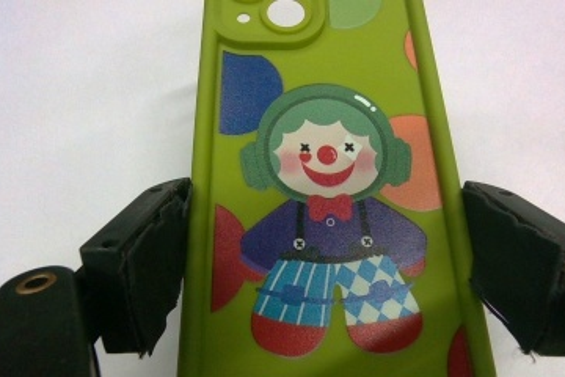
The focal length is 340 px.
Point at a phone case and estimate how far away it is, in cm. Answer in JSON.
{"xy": [328, 294], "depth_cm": 8.0}
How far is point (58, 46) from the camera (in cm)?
21.5
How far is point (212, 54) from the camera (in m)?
0.099
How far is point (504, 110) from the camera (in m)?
0.165
